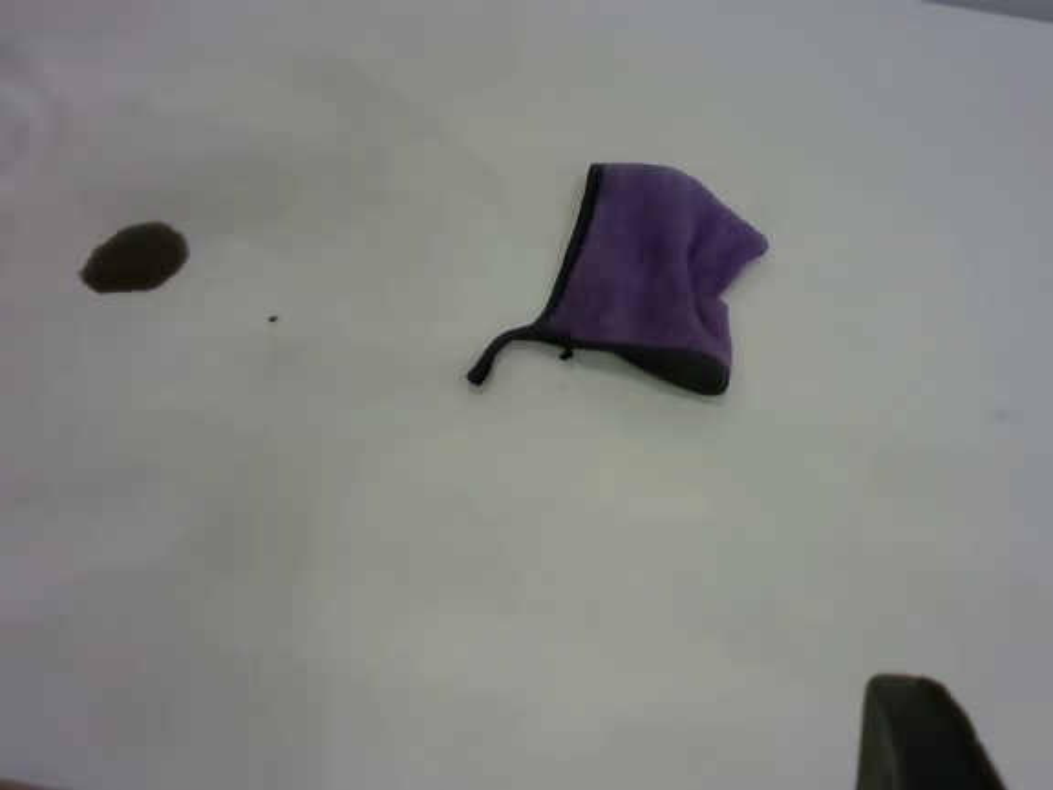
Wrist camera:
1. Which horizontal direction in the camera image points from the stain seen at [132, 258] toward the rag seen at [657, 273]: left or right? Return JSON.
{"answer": "right"}
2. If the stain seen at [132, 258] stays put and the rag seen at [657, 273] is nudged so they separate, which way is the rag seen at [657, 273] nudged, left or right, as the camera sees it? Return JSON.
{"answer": "right"}
